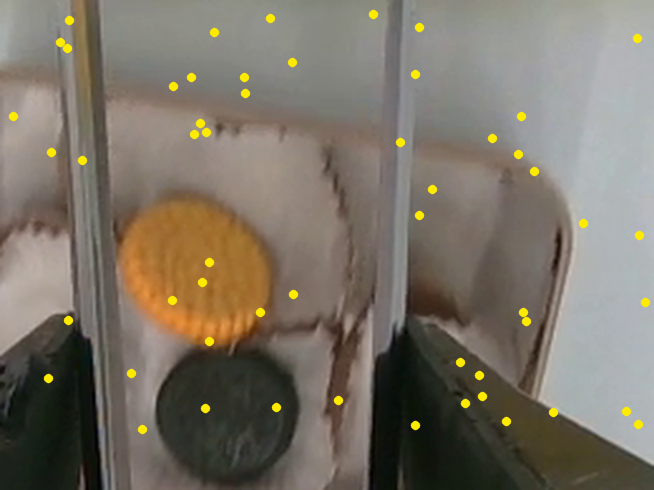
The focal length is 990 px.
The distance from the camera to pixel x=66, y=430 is 12.2 cm.
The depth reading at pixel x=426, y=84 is 31.1 cm.
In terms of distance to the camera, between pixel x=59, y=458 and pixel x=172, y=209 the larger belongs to pixel x=172, y=209.
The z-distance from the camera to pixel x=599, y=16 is 30.4 cm.
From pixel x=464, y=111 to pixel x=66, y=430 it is 21.3 cm.
